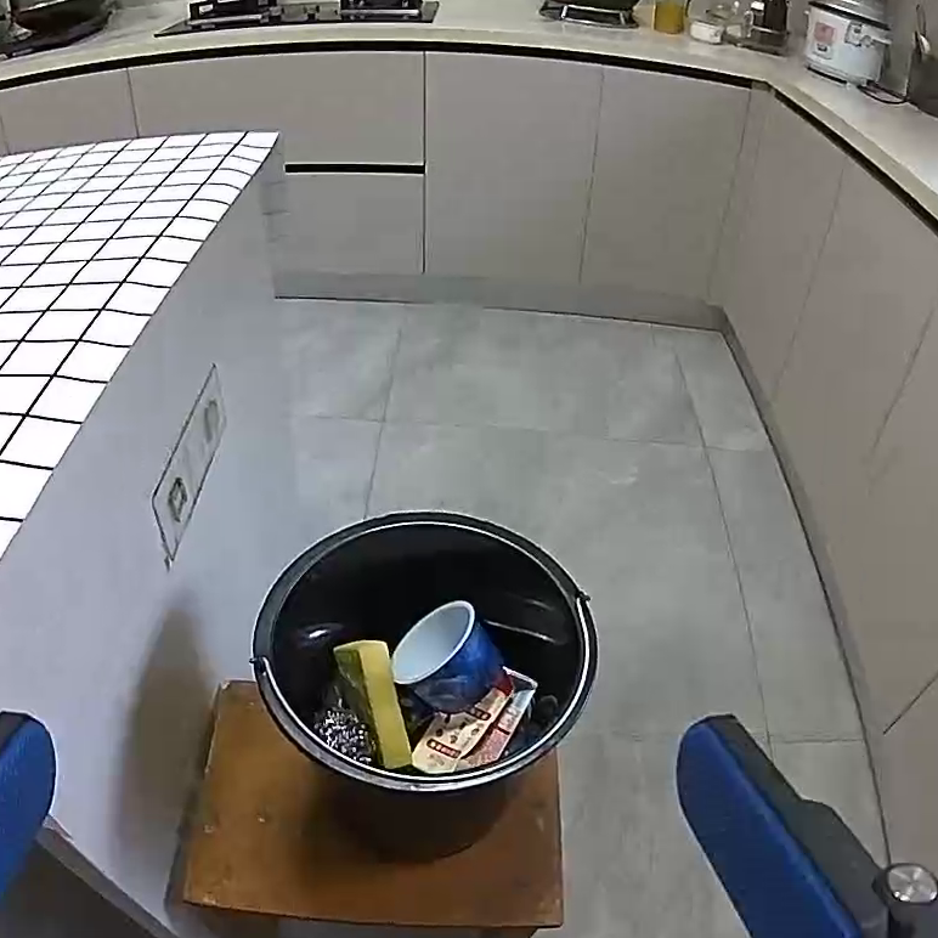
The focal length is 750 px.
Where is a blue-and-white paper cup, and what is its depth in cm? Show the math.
Location: (447, 656)
Edge pixels: (415, 692), (482, 625)
Size in the image = √((482 − 415)² + (692 − 625)²) = 95 px
Real size ≈ 7.3 cm
Depth = focal length × real size / size in the image = 750 × 7.3 / 95 = 57.6 cm
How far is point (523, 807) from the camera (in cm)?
67.4
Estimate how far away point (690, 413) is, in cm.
176.4
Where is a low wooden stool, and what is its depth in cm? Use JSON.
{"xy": [271, 854], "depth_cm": 65.0}
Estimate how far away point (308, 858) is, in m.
0.65
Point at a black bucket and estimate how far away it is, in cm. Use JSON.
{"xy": [372, 575], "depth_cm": 63.1}
